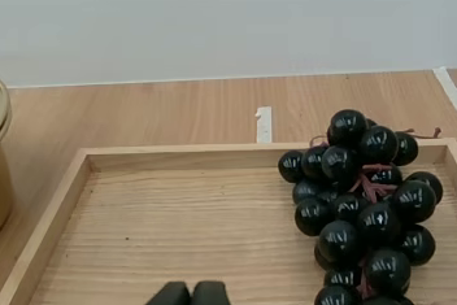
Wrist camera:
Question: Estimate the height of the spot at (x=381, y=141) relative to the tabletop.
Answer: about 2.6 inches

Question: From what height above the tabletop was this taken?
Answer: about 8.5 inches

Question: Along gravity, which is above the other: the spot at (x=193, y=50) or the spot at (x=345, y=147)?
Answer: the spot at (x=345, y=147)

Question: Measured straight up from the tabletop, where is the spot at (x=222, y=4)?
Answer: about 2.8 inches

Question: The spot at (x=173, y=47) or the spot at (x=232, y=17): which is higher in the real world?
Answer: the spot at (x=232, y=17)

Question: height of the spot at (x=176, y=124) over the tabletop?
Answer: about 0.0 inches

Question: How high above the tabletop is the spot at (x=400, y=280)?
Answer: about 1.5 inches

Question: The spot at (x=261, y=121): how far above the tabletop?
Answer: about 0.0 inches

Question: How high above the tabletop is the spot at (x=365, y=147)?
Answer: about 2.4 inches

